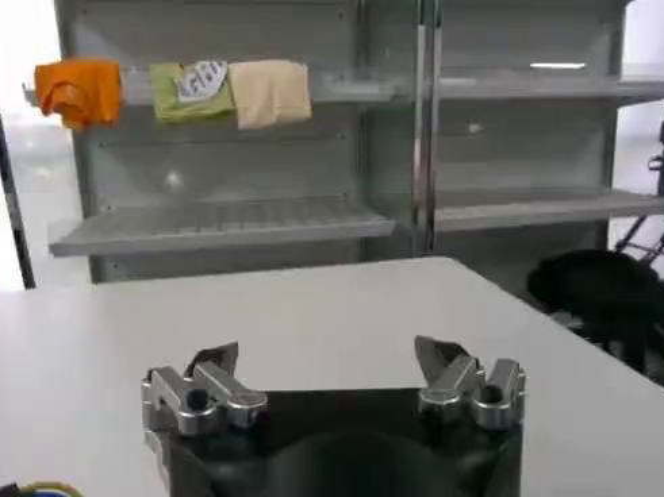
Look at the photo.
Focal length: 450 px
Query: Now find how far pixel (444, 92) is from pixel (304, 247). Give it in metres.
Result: I'd say 0.695 m.
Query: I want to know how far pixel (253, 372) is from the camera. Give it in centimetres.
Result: The camera is 39.4 cm from pixel (253, 372).
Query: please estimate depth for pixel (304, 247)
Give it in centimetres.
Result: I'd estimate 156.9 cm.
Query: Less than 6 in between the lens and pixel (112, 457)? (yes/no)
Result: No
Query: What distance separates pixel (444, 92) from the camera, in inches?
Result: About 44.5 in.
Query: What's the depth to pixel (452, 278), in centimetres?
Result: Maybe 62.7 cm.
